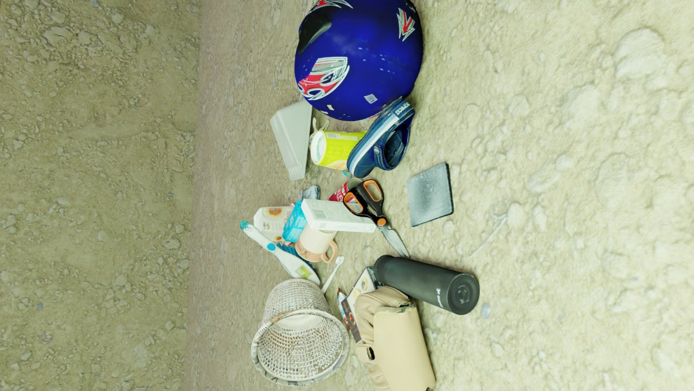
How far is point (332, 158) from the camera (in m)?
1.308
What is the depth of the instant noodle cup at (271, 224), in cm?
150.5
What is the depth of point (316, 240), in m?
1.250
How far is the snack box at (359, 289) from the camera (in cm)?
106.4
